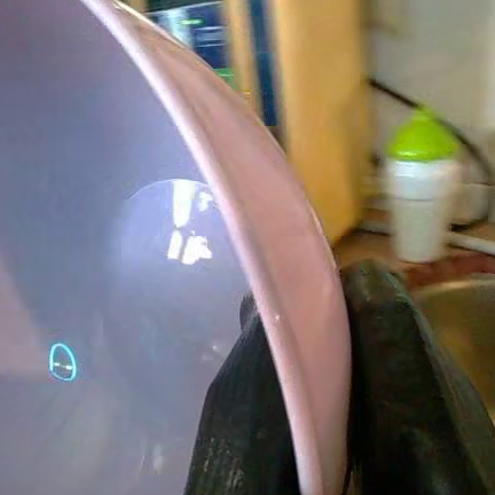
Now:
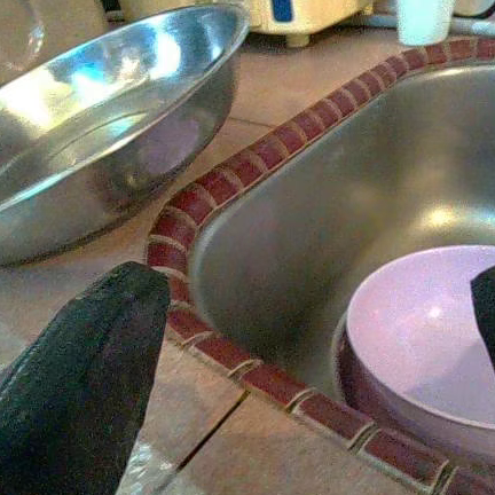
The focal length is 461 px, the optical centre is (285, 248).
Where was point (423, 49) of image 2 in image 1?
[423, 268]
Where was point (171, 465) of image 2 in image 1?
out of view
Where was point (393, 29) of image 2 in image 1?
[388, 235]
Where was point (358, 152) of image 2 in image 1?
hidden
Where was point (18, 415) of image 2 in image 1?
on the gripper
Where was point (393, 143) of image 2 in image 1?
hidden
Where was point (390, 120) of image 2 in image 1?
hidden
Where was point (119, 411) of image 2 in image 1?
on the gripper
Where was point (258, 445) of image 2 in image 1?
out of view
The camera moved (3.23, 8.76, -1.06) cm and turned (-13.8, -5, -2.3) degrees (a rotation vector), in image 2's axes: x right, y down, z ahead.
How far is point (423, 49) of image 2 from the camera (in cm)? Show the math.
In image 1: (423, 268)
Lens distortion: small
With the camera's turn undone = (423, 268) rotated by (13.8, 5, 2.3) degrees = (473, 161)
Shift in y = 161 − 49 = 112 px
Pixels from centre = 161 − 248 = -87 px
Depth = (focal length × move down − pixels from centre × move ahead) ÷ shift = (461 × 8.76 − (-87) × (-1.06)) ÷ 112 = (4038.36 − 92.22) ÷ 112 = 3946.14 ÷ 112 = 35.2 cm
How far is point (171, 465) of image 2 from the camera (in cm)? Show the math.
In image 1: out of view, so can't triangulate
Estimated depth ≈ 11.0 cm
